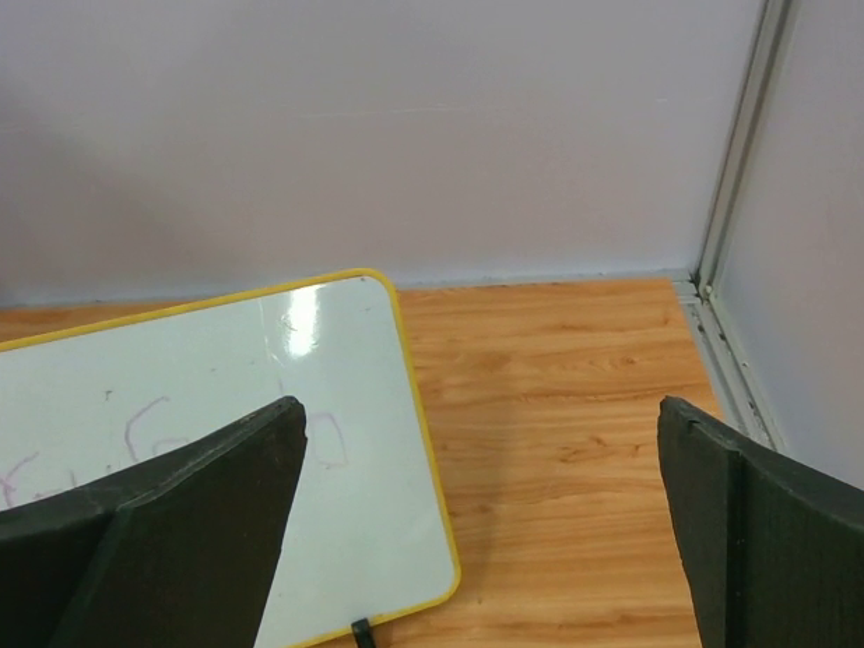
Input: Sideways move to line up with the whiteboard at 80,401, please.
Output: Left by 0.288 meters.
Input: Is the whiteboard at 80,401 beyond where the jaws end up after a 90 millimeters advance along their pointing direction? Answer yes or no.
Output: Yes.
